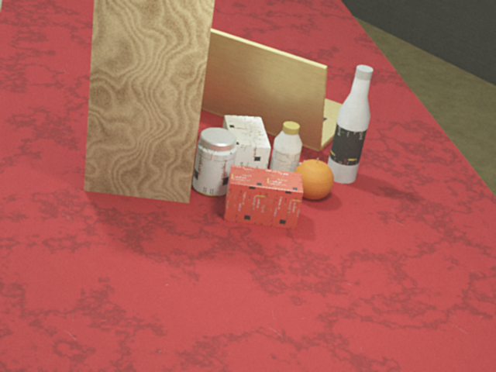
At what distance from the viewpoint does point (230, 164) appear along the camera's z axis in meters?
1.565

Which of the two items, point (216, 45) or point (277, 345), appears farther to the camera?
point (216, 45)

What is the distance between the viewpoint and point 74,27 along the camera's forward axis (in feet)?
7.211

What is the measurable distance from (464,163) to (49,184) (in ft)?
2.858

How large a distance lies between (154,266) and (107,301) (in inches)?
4.61

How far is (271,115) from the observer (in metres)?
1.800

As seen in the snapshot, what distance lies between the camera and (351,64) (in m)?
2.248

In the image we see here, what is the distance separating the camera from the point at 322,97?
1693mm

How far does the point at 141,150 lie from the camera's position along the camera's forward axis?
4.946 feet

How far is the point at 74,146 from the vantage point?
1.677 m

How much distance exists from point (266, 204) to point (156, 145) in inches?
8.47

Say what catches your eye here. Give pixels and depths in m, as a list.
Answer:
- bottle (287, 149): 1.624 m
- jar (214, 161): 1.548 m

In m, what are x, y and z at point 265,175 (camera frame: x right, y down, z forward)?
(0.031, -0.018, 1.527)

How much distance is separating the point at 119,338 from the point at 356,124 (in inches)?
25.66

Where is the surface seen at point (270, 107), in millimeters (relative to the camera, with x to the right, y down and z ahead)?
(47, -161, 1784)

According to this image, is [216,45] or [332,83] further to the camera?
[332,83]

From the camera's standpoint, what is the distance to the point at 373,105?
204.8 centimetres

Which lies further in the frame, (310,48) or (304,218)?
(310,48)
